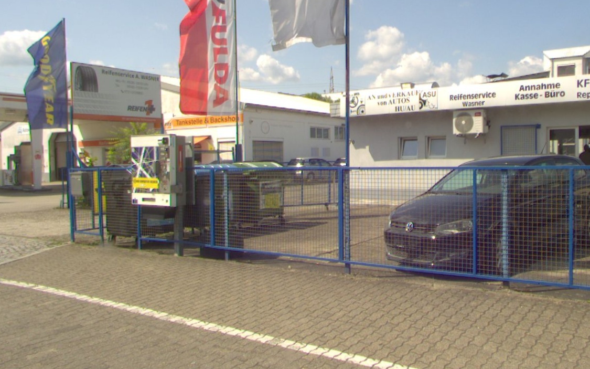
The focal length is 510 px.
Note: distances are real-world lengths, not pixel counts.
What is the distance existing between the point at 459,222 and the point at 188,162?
4329 mm

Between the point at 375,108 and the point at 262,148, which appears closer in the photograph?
the point at 375,108

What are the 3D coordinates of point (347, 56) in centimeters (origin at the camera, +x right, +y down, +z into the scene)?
(64, -148, 616)

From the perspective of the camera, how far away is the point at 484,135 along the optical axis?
46.8ft

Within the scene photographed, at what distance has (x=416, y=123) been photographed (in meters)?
15.7

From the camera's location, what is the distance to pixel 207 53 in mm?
13004

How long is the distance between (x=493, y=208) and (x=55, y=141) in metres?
44.9

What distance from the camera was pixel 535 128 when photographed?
44.0 ft

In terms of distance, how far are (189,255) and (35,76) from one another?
12.6 meters

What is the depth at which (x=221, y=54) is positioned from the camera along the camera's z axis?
1320 centimetres

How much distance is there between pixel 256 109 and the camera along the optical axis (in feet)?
103

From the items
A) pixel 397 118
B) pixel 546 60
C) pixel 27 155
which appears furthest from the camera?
pixel 546 60

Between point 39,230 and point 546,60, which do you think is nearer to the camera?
point 39,230

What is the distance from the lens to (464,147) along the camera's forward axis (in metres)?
14.7

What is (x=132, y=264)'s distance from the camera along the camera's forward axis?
7451 mm

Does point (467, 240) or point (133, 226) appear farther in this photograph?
point (133, 226)

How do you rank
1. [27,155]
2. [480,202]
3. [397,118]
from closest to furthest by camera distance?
[480,202], [397,118], [27,155]

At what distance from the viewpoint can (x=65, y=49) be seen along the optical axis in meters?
18.3

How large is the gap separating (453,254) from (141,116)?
7547mm

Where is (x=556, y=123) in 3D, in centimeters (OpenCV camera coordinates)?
(706, -159, 1305)

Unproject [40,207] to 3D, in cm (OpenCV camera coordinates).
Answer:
(-842, 73, 1869)

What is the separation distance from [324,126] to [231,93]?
2381 centimetres

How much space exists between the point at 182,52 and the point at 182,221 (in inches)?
230
